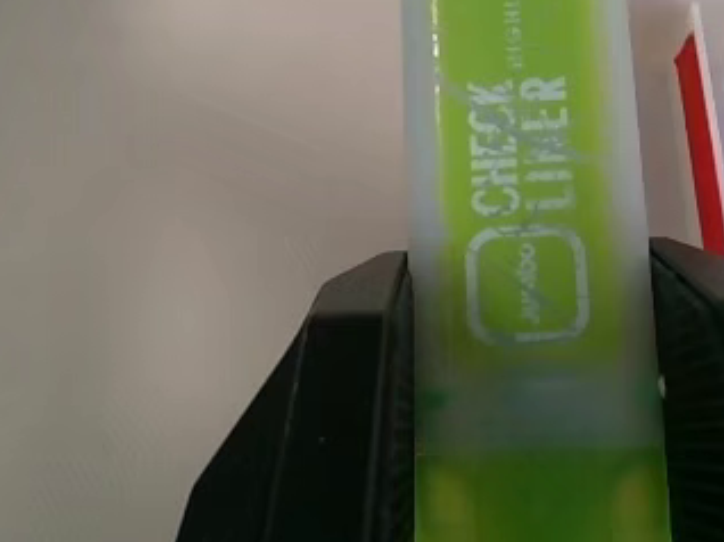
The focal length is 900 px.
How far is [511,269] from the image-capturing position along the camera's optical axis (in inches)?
3.43

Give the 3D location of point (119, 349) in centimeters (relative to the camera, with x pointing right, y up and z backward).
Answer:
(-3.6, -1.2, -14.2)

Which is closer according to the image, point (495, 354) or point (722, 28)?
point (495, 354)

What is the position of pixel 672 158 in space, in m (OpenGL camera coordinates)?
(0.050, 0.018, -0.141)

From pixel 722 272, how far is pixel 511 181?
0.073ft

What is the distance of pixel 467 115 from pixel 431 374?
27mm

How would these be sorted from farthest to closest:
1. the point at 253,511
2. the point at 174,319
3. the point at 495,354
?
the point at 174,319 > the point at 495,354 > the point at 253,511

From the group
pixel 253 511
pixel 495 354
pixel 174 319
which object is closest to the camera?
pixel 253 511

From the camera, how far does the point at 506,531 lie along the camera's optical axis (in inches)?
3.35

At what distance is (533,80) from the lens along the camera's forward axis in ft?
0.30

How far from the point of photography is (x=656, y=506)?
83 millimetres

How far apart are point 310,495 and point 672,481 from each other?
0.04 metres

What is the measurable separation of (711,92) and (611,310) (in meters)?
0.07

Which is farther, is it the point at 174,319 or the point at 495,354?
the point at 174,319

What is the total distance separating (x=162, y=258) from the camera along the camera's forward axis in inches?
5.77

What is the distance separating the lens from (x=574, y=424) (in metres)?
0.08

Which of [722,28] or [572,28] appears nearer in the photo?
[572,28]

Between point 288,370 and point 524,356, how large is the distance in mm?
25

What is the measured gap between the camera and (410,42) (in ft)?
0.32

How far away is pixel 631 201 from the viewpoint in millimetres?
88

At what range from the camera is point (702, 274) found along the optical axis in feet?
0.26

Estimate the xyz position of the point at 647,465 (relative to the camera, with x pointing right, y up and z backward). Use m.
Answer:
(0.027, -0.018, -0.083)
